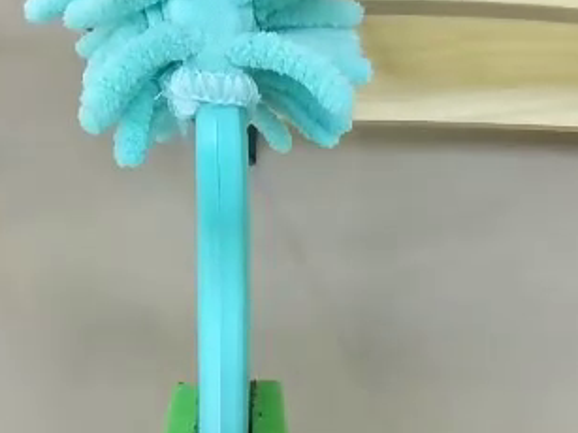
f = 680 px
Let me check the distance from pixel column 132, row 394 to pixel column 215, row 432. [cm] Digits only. 45.9
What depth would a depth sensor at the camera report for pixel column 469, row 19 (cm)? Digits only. 37.9
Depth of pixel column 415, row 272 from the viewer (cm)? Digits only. 53.3
